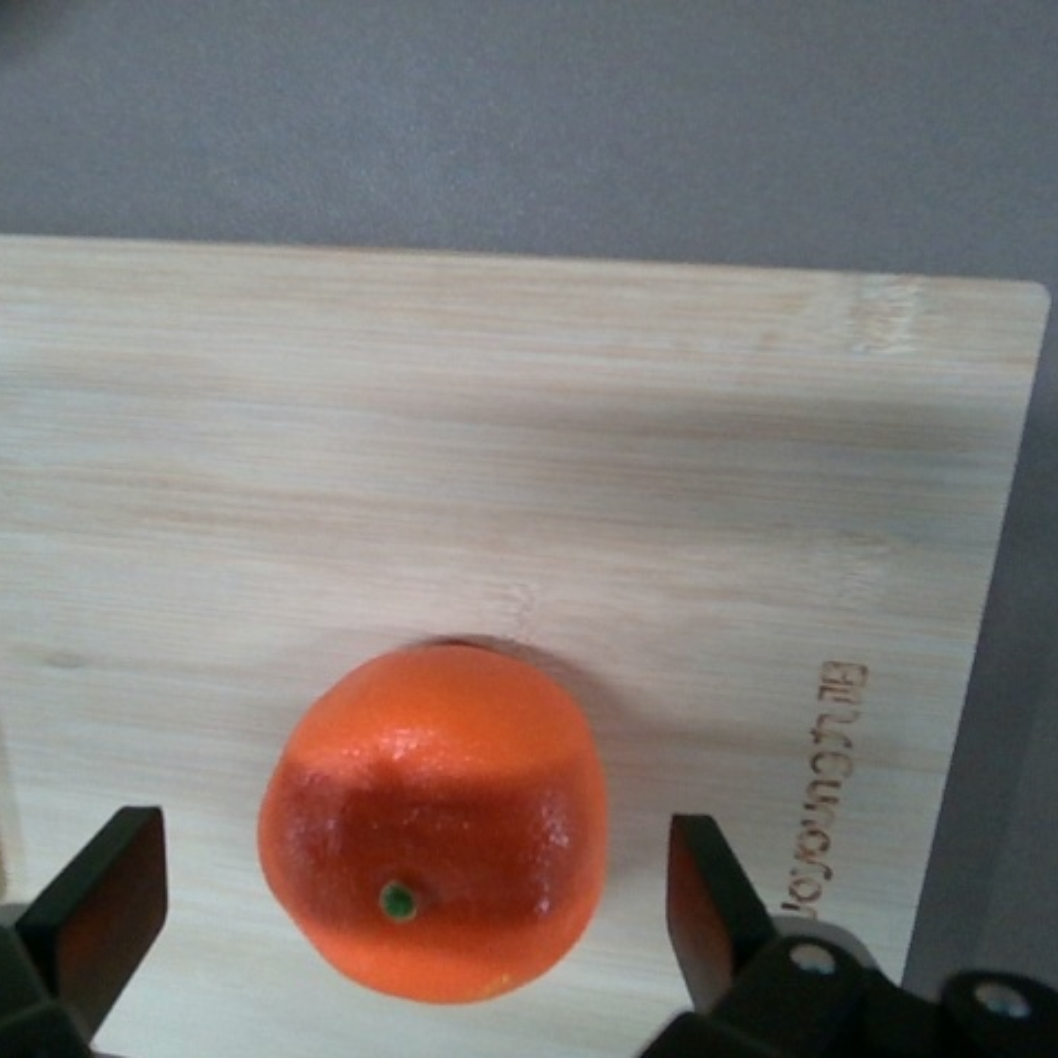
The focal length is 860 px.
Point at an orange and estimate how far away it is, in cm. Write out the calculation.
Pixel: (433, 814)
Opposite edges: (432, 646), (432, 1001)
Size in pixels = 1001 - 646 = 355 px
Actual size ≈ 7.2 cm
Depth = focal length * actual size / size in pixels = 860 * 7.2 / 355 = 17.4 cm
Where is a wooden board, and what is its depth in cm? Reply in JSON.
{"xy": [228, 472], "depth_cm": 20.7}
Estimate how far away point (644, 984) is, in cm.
22.4
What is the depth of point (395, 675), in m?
0.18
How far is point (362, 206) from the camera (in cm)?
19.8
